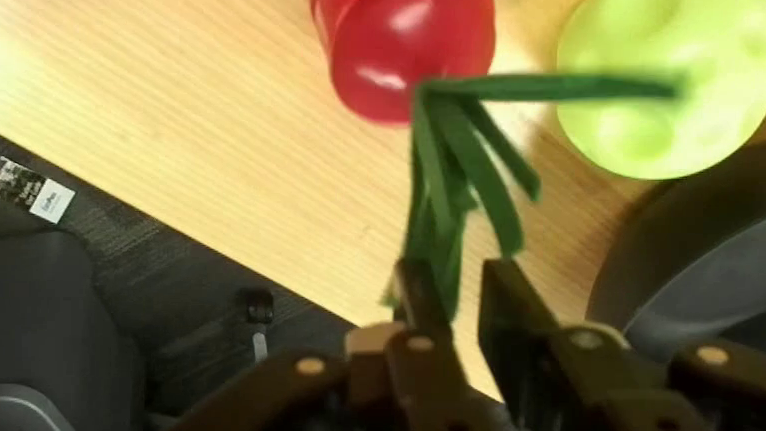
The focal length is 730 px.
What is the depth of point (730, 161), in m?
0.270
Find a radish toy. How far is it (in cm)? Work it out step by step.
Location: (409, 38)
Edge pixels: (318, 27), (495, 27)
Apparent span = 495 - 318 = 177 px
Real span ≈ 4.9 cm
Depth = focal length · real span / apparent span = 730 · 4.9 / 177 = 20.2 cm
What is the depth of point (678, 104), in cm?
20.3
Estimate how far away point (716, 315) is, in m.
0.338
